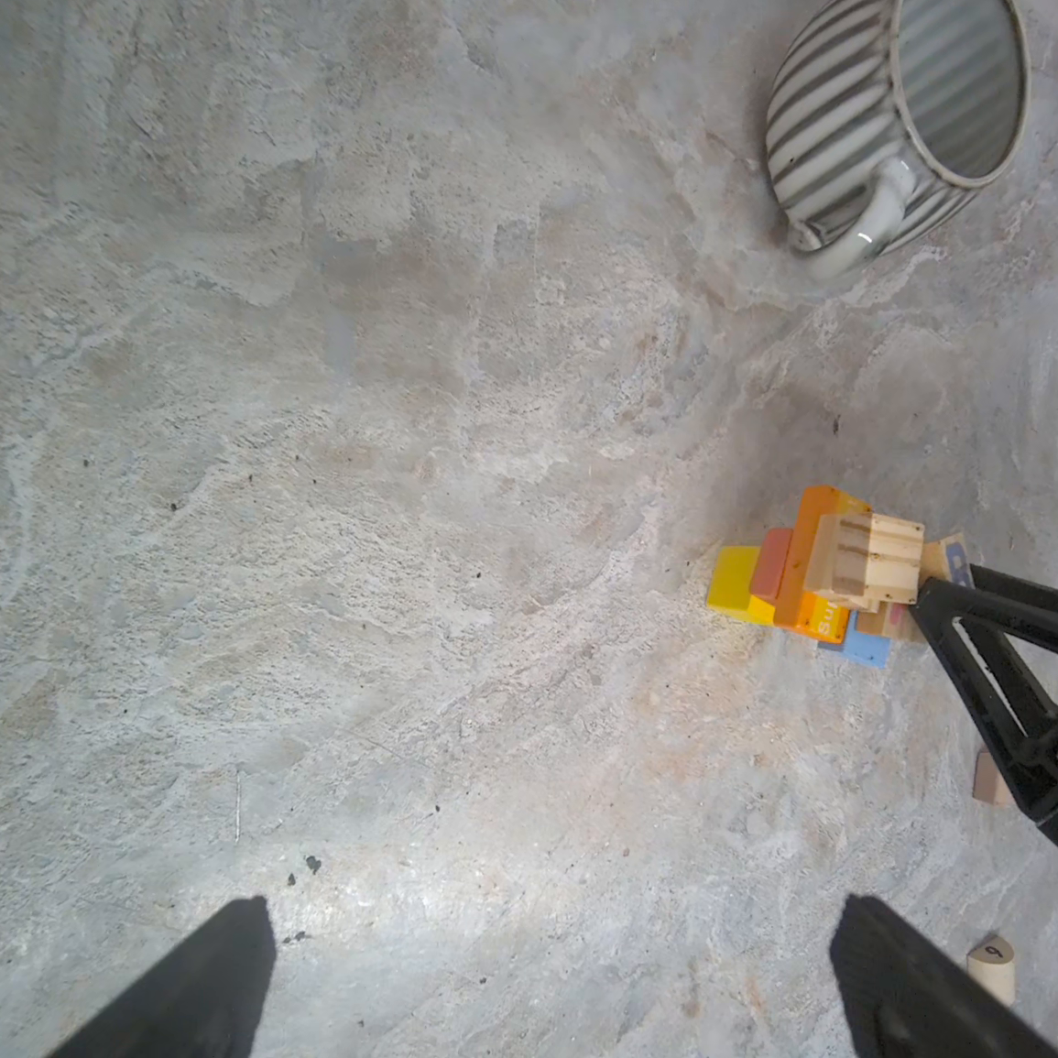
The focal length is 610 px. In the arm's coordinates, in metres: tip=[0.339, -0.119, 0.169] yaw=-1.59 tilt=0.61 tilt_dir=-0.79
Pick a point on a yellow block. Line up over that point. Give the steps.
Yellow block: pixel (727, 596)
Going straight down, the gripper lands at: (364, 705)
Error right in the picture ≈ 0.165 m
Error up in the picture ≈ 0.034 m
Picture right, in the arm's axes = (cos(yaw), sin(yaw)) = (cos(-1.59), sin(-1.59)) = (-0.019, -1.000)
Picture up, in the arm's axes = (-sin(yaw), cos(yaw)) = (1.000, -0.019)
Move = error right × picture right + error up × picture up = 0.165 × (-0.019, -1.000) + 0.034 × (1.000, -0.019) = (0.031, -0.166) m
New position = tip + move = (0.339, -0.119) + (0.031, -0.166) = (0.370, -0.285) m
Length of the move = √(0.031² + (-0.166)²) = 0.169 m
Lined up already (within 0.02 m)? 0.169 ≥ 0.02, so no
